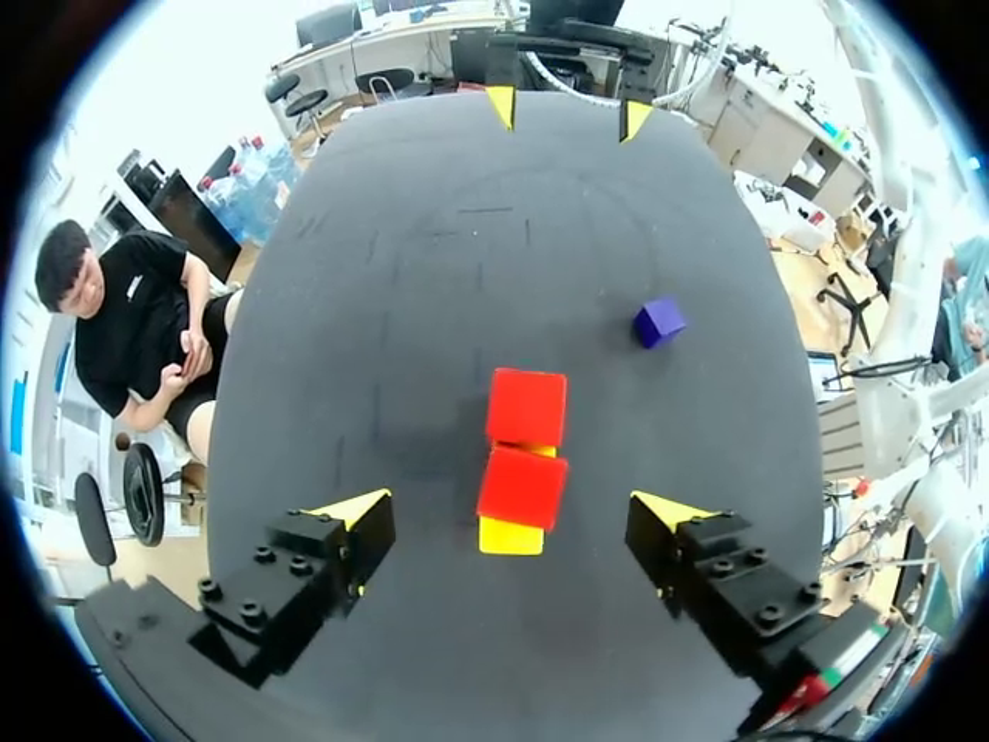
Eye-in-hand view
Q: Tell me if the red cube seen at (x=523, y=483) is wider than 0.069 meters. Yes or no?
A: no
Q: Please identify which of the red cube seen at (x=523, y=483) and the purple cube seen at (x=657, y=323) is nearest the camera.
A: The nearer one is the red cube.
